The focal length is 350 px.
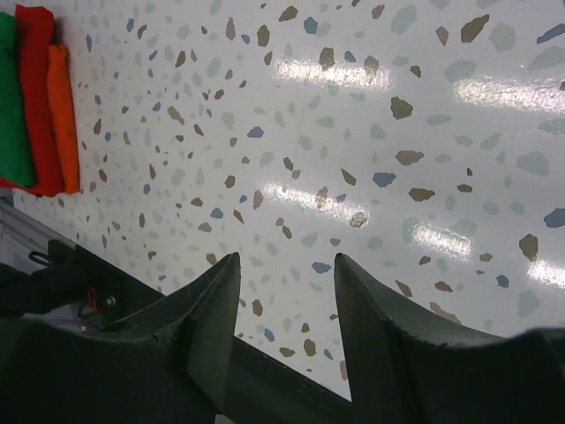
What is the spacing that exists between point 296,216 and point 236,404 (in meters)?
0.252

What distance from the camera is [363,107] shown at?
28.5 cm

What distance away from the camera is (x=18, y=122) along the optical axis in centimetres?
46.2

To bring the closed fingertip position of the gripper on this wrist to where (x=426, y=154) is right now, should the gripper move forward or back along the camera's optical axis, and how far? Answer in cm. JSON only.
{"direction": "forward", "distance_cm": 11.7}

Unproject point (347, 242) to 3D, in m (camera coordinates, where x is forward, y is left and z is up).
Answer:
(0.313, -0.052, -0.022)

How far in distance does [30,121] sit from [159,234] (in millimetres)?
240

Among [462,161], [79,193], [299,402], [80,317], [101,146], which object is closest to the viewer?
[462,161]

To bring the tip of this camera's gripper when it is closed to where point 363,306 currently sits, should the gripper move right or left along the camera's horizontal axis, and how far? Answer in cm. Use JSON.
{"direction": "right", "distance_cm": 2.1}

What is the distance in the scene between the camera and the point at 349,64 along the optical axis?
285mm

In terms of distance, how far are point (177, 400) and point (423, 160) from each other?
0.819 ft

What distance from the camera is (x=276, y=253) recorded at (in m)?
0.356

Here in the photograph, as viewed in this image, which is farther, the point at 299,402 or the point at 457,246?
the point at 299,402

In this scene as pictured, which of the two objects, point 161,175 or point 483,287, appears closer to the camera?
point 483,287

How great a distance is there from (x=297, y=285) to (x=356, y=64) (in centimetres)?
21.0

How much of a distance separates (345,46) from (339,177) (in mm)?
108

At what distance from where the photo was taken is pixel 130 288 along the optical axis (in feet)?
1.638

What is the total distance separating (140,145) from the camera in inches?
17.17

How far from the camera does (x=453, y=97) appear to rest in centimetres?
25.0

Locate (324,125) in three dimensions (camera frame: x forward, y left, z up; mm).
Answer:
(305, -31, 80)

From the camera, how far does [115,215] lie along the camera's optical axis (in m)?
0.491

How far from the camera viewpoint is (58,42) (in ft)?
1.612

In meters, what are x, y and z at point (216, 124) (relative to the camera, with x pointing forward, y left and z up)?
(0.367, 0.077, 0.099)

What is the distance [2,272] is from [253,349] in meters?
0.340

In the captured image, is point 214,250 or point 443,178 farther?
point 214,250

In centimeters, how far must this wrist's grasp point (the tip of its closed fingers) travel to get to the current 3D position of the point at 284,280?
21.2

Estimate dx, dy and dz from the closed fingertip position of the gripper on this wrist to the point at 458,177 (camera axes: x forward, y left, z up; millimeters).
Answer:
(108, -127, 47)

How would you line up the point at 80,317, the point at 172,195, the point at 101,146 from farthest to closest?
the point at 80,317
the point at 101,146
the point at 172,195
